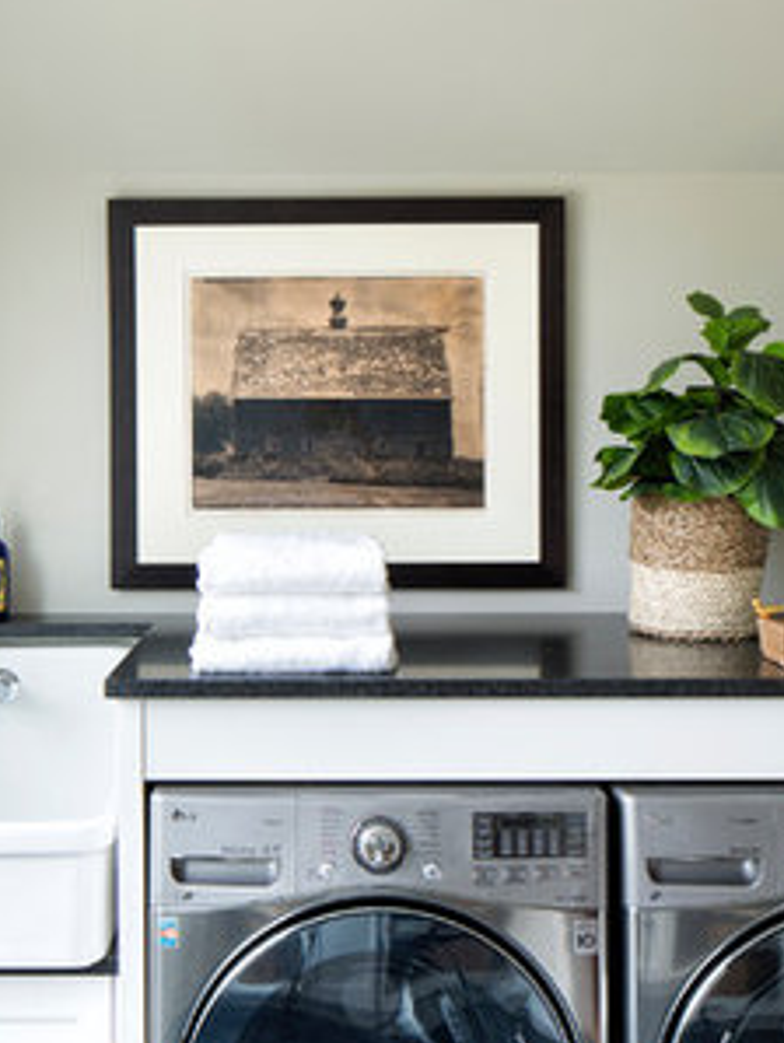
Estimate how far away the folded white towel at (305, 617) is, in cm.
183.9
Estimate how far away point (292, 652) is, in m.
1.83
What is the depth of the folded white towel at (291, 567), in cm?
184.3
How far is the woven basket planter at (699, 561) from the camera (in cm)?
221.1
